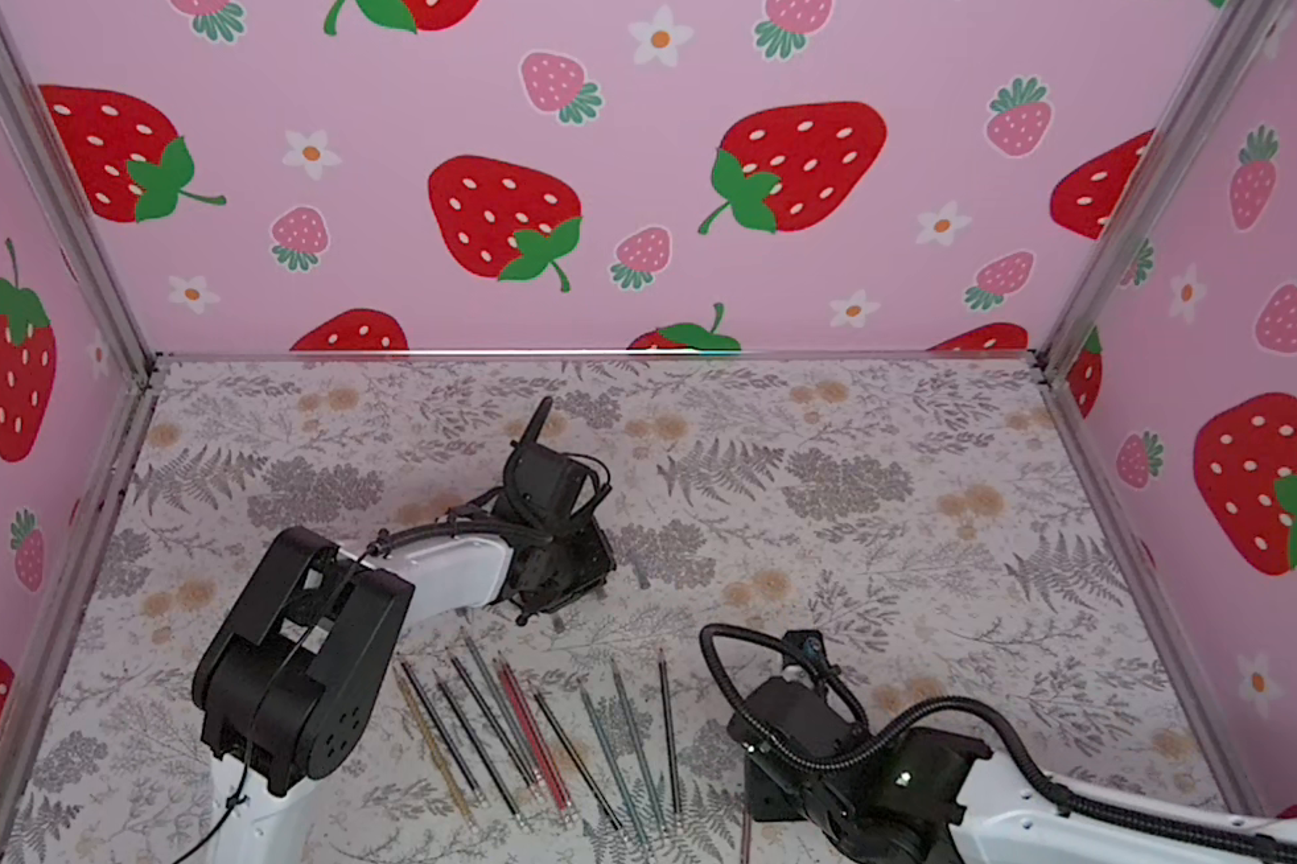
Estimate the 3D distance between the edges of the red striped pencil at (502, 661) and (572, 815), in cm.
16.3
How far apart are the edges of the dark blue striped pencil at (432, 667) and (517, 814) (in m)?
0.165
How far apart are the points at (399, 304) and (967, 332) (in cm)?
73.5
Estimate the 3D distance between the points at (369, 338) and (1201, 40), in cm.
96.5
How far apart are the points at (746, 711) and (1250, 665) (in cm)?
61.9
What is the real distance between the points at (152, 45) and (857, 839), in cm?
93.2
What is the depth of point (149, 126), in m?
1.029
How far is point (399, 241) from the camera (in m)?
1.144
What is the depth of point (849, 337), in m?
1.258
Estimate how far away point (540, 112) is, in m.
1.017
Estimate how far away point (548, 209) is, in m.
1.114
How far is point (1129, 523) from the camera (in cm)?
113.3
